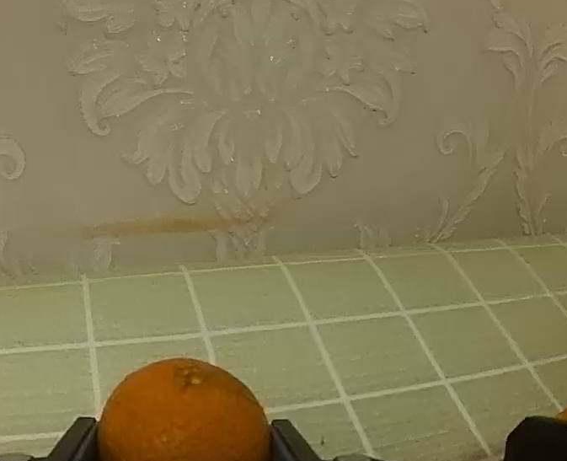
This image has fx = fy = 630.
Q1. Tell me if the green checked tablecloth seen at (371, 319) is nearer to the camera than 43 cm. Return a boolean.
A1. true

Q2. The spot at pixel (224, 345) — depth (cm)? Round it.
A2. Depth: 20 cm.

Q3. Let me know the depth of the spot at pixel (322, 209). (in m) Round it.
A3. That's 0.26 m.

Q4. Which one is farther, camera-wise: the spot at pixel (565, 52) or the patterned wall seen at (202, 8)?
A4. The spot at pixel (565, 52) is the farther one.

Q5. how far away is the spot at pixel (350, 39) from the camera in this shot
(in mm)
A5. Looks like 229 mm.

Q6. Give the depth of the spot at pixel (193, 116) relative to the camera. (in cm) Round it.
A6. Somewhere near 22 cm.

